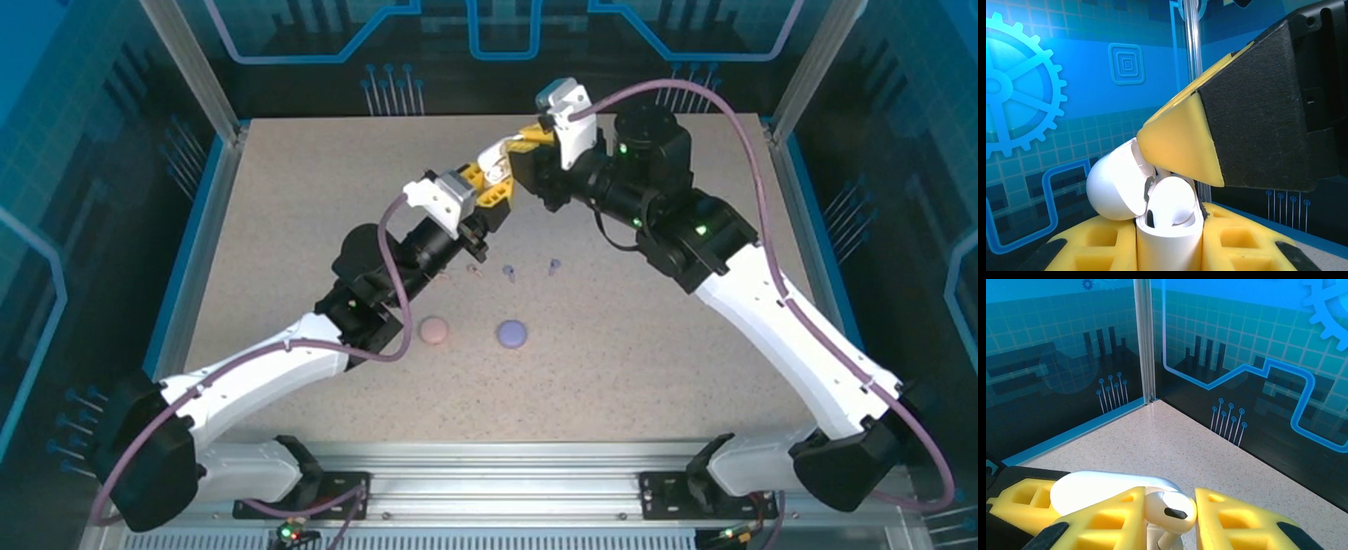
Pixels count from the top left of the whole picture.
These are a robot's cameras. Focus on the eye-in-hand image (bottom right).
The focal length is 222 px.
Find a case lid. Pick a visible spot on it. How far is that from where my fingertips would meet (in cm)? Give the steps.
Where the fingertips would meet: pixel (1171, 498), depth ~ 9.3 cm
Case lid: pixel (1099, 485), depth ~ 9.6 cm
Forward = object depth - fingertip depth = 9.6 - 9.3 = 0.3 cm
Right of the fingertips ~ -3.1 cm
Down from the fingertips ~ -0.5 cm
Distance = sqrt(forward**2 + right**2 + down**2) = sqrt(0.3**2 + (-3.1)**2 + (-0.5)**2) = 3.2 cm
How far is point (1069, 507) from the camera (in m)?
0.094
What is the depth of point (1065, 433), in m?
0.764
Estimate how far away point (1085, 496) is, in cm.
9.4
